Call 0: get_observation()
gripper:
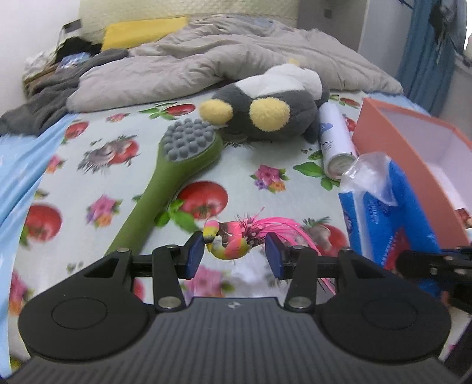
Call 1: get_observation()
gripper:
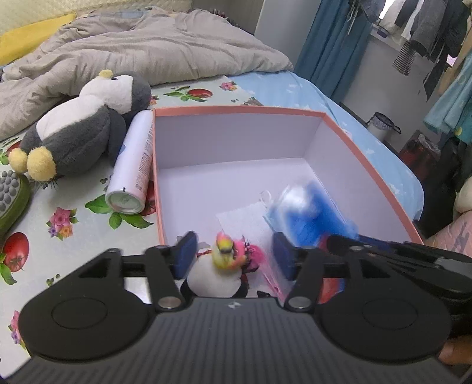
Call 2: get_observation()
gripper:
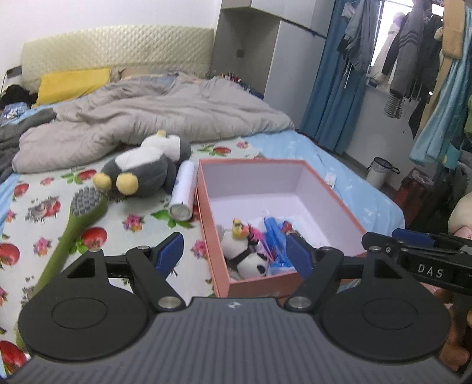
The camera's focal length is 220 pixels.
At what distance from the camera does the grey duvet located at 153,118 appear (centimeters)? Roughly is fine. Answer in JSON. {"value_cm": 75}
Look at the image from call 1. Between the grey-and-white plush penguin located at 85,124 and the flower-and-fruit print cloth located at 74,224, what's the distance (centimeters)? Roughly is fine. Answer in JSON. {"value_cm": 15}
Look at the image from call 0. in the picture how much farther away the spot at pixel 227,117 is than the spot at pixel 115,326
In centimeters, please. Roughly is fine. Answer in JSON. {"value_cm": 30}
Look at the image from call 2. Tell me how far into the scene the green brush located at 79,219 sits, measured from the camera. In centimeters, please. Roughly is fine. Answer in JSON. {"value_cm": 41}
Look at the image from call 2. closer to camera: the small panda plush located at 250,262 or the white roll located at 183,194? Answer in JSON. {"value": "small panda plush"}
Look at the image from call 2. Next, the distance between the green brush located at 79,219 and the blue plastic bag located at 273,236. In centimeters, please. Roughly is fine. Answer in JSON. {"value_cm": 43}
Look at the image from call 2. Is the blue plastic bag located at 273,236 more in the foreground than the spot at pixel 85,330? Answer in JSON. {"value": false}
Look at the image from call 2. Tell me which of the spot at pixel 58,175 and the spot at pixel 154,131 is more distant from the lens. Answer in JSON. {"value": "spot at pixel 154,131"}
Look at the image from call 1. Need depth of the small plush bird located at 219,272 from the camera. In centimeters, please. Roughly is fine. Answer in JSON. {"value_cm": 20}
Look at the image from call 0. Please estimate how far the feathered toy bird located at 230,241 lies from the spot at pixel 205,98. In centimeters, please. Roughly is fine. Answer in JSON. {"value_cm": 44}
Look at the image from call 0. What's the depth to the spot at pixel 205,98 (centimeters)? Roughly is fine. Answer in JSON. {"value_cm": 50}
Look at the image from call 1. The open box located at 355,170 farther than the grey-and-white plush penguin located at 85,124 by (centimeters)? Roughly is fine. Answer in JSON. {"value_cm": 6}
